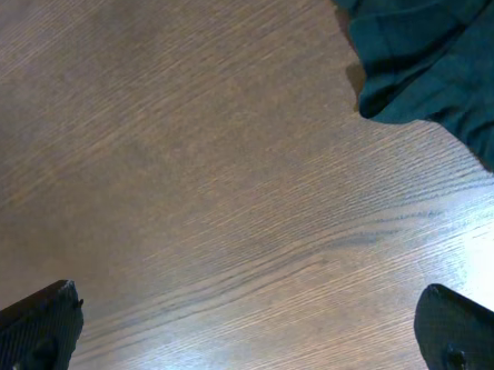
What lateral offset do the fingertips have to make up to be aligned with the dark garment at pixel (480, 42)? Report lengths in inches.
6.1 to the right
From the gripper's perspective, how far above or below its aim is the dark garment at pixel (480, 42)? Report lengths in inches.
1.9 up
